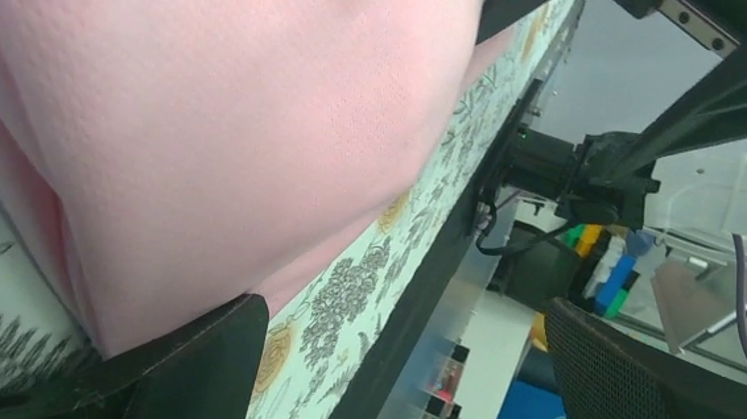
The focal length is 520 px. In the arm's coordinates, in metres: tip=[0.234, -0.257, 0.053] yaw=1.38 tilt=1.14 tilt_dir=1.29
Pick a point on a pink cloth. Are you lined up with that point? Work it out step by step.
Pink cloth: at (221, 95)
Where the gripper would land if it went straight down: (273, 254)
Error right in the image ~ -0.015 m
Error up in the image ~ 0.078 m
Image right, in the arm's axes = (cos(yaw), sin(yaw)) = (cos(1.38), sin(1.38)) = (0.190, 0.982)
Image up, in the arm's axes = (-sin(yaw), cos(yaw)) = (-0.982, 0.190)
Move = error right * image right + error up * image up = -0.015 * (0.190, 0.982) + 0.078 * (-0.982, 0.190) = (-0.079, 0.000) m
New position = tip + move = (0.234, -0.257) + (-0.079, 0.000) = (0.155, -0.257) m
Length of the move = sqrt((-0.079)**2 + 0.000**2) = 0.079 m
Lined up (within 0.02 m)? 0.079 >= 0.02, so no
